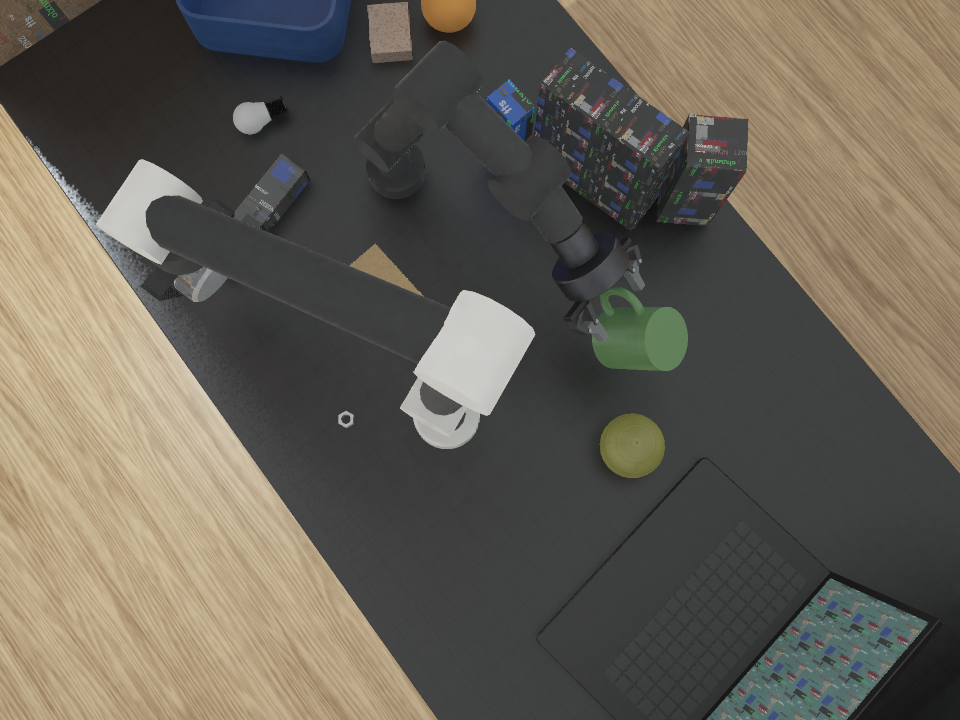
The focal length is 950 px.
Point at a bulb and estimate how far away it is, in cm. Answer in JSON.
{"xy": [257, 115], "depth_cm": 130.6}
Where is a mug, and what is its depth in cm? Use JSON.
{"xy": [640, 335], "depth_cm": 106.1}
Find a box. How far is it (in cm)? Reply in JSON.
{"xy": [704, 170], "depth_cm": 112.7}
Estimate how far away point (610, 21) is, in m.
2.390
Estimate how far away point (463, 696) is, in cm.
119.5
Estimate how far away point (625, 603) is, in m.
1.204
